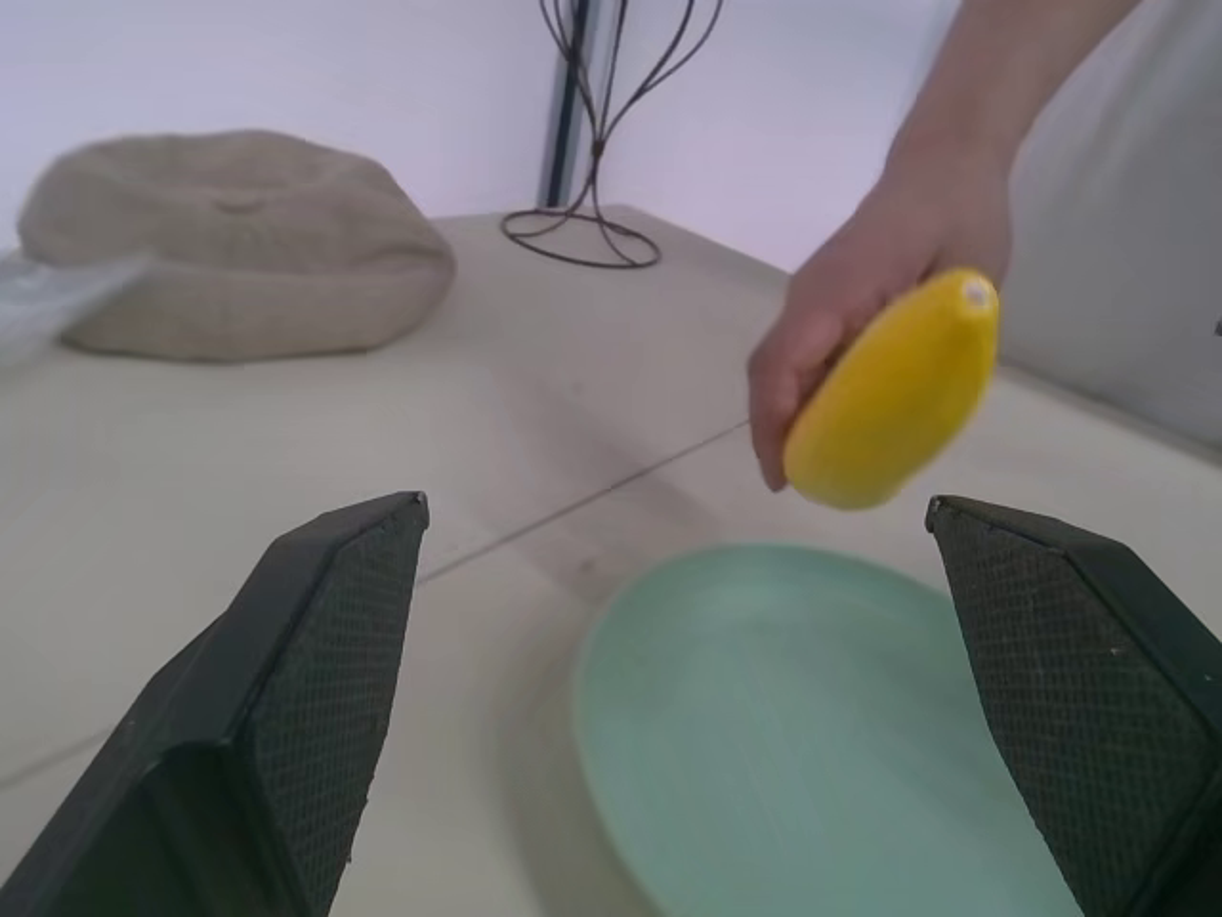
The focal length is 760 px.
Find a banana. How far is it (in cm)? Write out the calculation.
Pixel: (892, 392)
Edges: (849, 348), (954, 437)
Size in the image = √((954 - 849)² + (437 - 348)²) = 138 px
True size ≈ 3.9 cm
Distance from the camera = focal length · true size / size in the image = 760 · 3.9 / 138 = 21.5 cm
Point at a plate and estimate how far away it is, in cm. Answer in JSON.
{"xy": [821, 726], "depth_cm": 26.4}
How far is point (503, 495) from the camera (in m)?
0.364
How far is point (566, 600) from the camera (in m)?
0.305
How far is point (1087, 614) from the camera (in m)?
0.070
